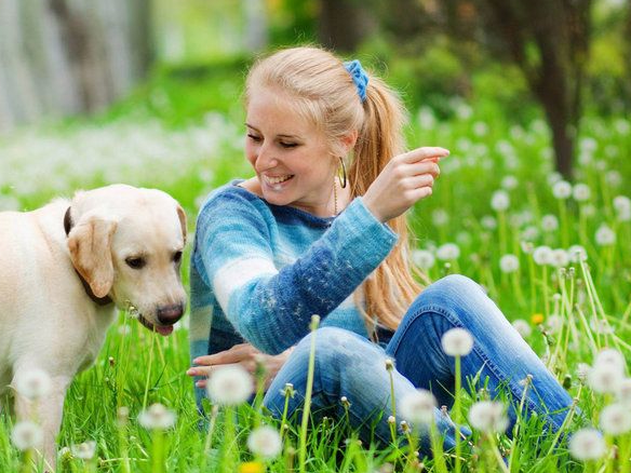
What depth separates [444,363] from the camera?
11.1ft

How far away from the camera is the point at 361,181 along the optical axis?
12.3 feet

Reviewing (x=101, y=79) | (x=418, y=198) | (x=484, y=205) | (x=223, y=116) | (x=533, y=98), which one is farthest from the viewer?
(x=101, y=79)

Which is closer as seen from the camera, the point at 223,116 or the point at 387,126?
the point at 387,126

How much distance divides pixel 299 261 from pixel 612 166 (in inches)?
194

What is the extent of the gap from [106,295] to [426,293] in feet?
3.25

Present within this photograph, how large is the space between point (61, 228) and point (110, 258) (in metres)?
0.30

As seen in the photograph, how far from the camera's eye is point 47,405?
327cm

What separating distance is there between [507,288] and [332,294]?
2334mm

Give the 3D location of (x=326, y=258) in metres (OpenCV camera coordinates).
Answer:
(0.03, 0.06, 2.96)

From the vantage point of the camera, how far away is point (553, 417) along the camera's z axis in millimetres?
3216

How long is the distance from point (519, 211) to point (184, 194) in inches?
110

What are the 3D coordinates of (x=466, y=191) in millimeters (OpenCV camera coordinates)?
(989, -294, 7196)

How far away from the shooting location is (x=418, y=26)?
904 centimetres

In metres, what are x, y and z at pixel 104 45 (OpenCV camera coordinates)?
(-4.76, -4.30, 24.96)

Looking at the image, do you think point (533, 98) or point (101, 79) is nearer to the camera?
point (533, 98)

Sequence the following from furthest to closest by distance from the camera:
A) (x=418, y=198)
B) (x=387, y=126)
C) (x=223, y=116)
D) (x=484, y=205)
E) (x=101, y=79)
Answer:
(x=101, y=79)
(x=223, y=116)
(x=484, y=205)
(x=387, y=126)
(x=418, y=198)

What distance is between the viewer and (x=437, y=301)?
3354mm

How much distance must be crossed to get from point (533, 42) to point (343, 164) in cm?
499

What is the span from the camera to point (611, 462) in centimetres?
268

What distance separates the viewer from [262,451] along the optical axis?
2.25 metres

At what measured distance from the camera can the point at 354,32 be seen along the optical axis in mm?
24438

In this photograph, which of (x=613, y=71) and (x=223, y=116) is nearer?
(x=613, y=71)
